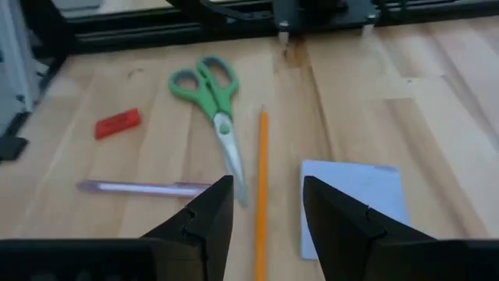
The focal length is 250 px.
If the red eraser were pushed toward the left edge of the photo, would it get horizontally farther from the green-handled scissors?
Yes
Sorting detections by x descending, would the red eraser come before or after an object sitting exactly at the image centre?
After
